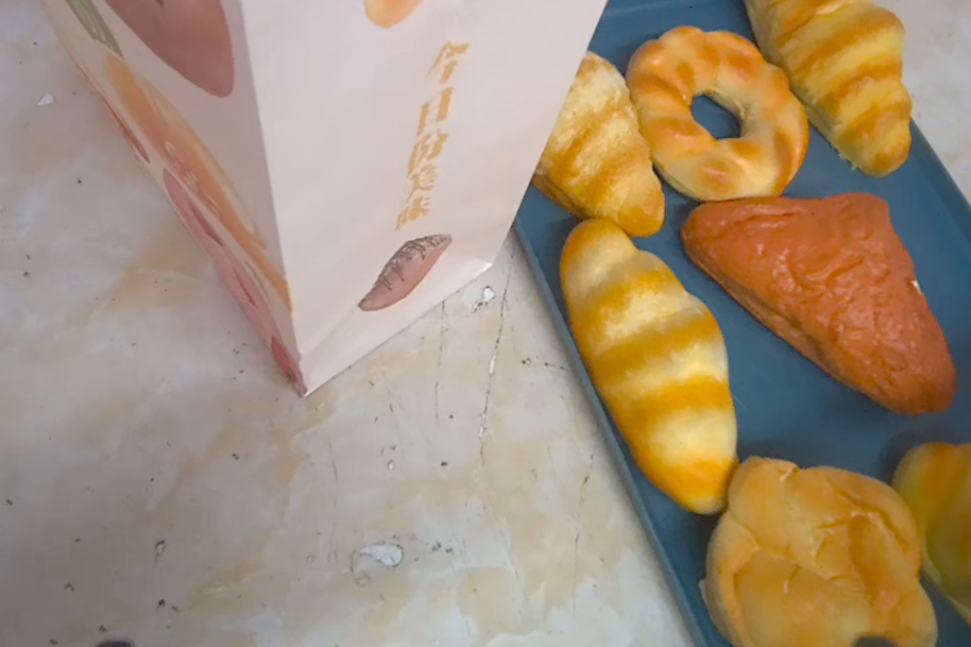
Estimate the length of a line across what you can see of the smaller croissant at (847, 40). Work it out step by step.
Physical size: about 6.5 cm
Opposite edges: (789, 81), (889, 11)
Size in the image = sqrt((889 - 789)^2 + (81 - 11)^2) = 122 px
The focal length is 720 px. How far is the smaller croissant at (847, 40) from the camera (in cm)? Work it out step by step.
Distance = focal length * physical size / size in the image = 720 * 6.5 / 122 = 38.4 cm
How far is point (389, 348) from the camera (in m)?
0.321
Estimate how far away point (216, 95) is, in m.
0.147
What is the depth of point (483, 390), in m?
0.323
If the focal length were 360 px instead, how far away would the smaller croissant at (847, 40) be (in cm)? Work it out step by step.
Distance = focal length * physical size / size in the image = 360 * 6.5 / 122 = 19.2 cm
